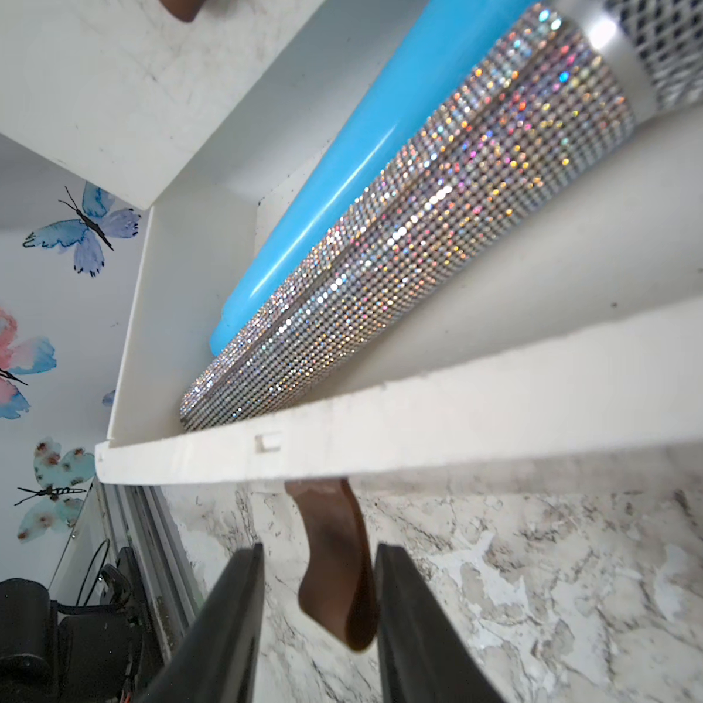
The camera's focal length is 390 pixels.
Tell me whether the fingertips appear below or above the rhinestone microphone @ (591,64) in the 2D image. below
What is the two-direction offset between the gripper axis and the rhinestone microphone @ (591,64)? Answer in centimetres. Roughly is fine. right 6 centimetres, then up 10 centimetres
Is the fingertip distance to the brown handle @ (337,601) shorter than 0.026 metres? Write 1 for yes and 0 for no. 1
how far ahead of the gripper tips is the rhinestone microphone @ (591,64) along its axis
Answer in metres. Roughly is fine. roughly 0.03 metres
